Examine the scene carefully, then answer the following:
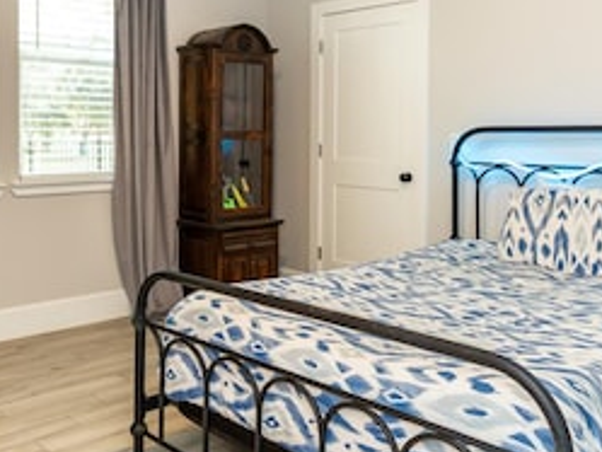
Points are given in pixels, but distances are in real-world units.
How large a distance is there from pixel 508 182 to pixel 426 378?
7.63ft

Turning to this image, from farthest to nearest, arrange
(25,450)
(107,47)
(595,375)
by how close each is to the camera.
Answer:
(107,47), (25,450), (595,375)

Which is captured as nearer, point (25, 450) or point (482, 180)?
point (25, 450)

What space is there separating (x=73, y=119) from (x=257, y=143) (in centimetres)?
126

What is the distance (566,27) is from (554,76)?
257mm

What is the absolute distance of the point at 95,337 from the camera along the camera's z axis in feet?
14.0

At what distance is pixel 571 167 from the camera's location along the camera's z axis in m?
3.69

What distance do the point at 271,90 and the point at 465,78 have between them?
1468mm

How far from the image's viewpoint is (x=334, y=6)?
4812 mm

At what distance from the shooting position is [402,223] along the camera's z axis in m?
4.59

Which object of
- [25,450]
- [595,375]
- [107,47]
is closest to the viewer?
[595,375]

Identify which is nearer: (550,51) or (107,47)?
(550,51)

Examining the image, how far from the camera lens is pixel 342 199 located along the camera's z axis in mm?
4955

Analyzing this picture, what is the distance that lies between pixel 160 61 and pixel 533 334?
315cm

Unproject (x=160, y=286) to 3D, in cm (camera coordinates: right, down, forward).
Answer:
(-96, 39, 483)

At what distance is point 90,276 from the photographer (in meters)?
4.54

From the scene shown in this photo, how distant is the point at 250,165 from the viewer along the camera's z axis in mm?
4895

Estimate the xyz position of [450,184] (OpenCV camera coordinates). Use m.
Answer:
(0.90, -0.26, 4.25)

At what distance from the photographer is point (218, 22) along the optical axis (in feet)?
16.5

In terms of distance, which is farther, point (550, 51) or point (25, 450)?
point (550, 51)

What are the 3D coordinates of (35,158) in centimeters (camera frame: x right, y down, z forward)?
(-161, -42, 420)

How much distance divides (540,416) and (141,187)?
3.34m

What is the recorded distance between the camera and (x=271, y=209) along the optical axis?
514 cm
